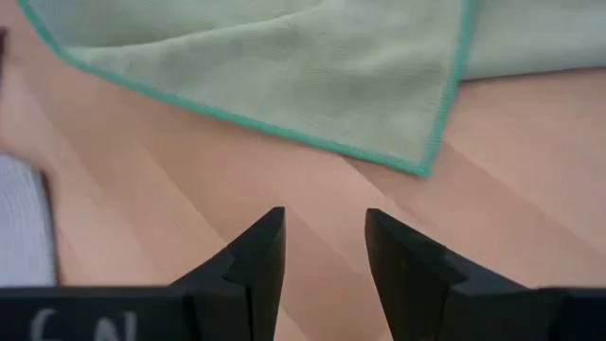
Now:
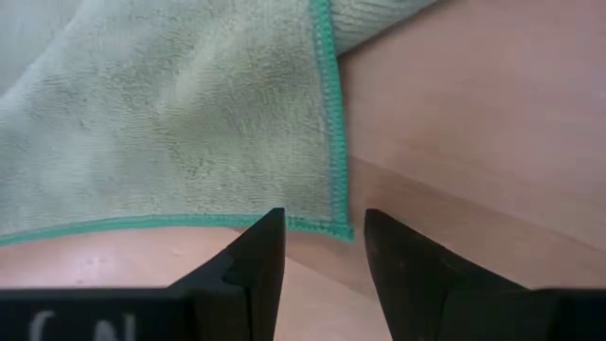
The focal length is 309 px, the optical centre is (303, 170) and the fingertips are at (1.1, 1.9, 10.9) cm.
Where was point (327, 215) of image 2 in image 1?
[416, 162]
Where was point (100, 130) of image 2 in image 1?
[296, 65]
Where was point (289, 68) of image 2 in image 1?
[431, 74]
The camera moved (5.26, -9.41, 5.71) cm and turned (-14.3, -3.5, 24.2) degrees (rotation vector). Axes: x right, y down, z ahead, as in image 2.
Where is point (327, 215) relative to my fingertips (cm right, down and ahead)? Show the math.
In image 1: (416, 162)
Lens distortion: small
With the camera's turn undone = (416, 162) rotated by (14.3, 3.5, -24.2) degrees = (413, 29)
Shift in y = 29 - 215 = -186 px
Pixels from centre = 29 - 170 = -141 px
Depth = (focal length * move down - pixels from centre * move ahead) / shift = (309 * (-9.41) - (-141) * 5.71) / (-186) = (-2907.69 - (-805.11)) / (-186) = -2102.58 / (-186) = 11.3 cm
Right of the camera = (x - centre x) * depth / focal length = (327 - 303) * 11.3 / 309 = 0.9 cm
Down from the camera = (y - centre y) * depth / focal length = (215 - 170) * 11.3 / 309 = 1.6 cm
Offset = (right, down, depth) - fingertips = (0.9, 1.6, 11.3) - (1.1, 1.9, 10.9) = (-0.2, -0.3, 0.4) cm
Between the fingers? yes
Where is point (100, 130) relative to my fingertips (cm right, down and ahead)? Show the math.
In image 1: (296, 65)
Lens distortion: small
With the camera's turn undone = (296, 65) rotated by (14.3, 3.5, -24.2) degrees = (250, -18)
Shift in x = 250 - 100 = 150 px
Pixels from centre = 250 - 303 = -53 px
Depth = (focal length * move right - pixels from centre * move ahead) / shift = (309 * 5.26 - (-53) * 5.71) / 150 = (1625.34 - (-302.63)) / 150 = 1927.97 / 150 = 12.9 cm
Right of the camera = (x - centre x) * depth / focal length = (100 - 303) * 12.9 / 309 = -8.5 cm
Down from the camera = (y - centre y) * depth / focal length = (130 - 170) * 12.9 / 309 = -1.7 cm
Offset = (right, down, depth) - fingertips = (-8.5, -1.7, 12.9) - (1.1, 1.9, 10.9) = (-9.6, -3.6, 2.0) cm
Between the fingers? no
